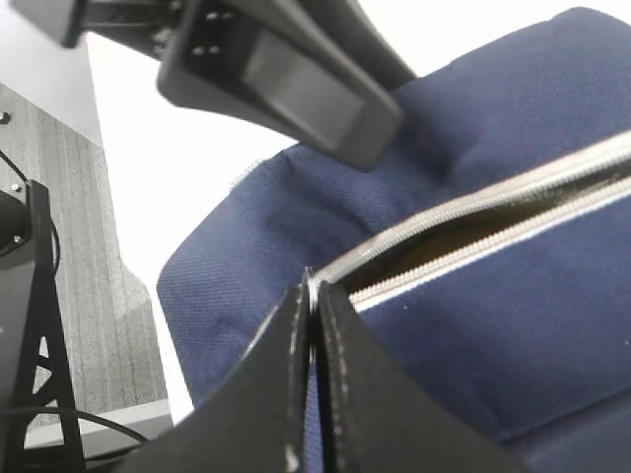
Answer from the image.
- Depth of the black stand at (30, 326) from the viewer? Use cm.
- 56.7 cm
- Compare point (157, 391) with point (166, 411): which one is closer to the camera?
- point (166, 411)
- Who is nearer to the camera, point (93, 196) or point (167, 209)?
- point (167, 209)
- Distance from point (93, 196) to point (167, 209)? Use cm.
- 174.1 cm
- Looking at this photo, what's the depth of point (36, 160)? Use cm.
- 229.9 cm
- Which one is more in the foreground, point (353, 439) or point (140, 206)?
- point (353, 439)
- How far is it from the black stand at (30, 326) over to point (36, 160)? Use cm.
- 203.5 cm
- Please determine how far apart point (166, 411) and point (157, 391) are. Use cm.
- 75.3 cm
